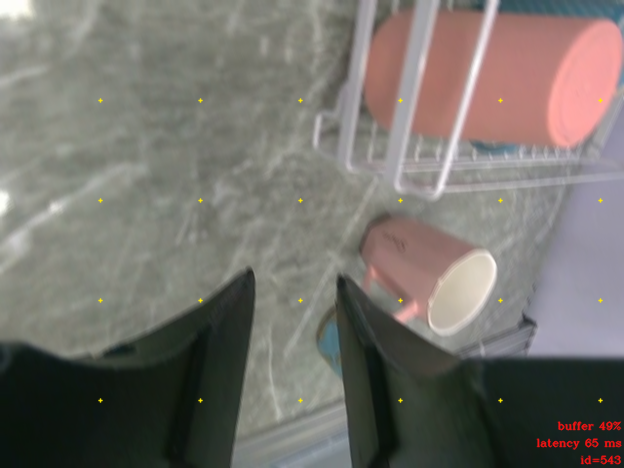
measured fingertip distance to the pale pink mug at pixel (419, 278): 0.195 m
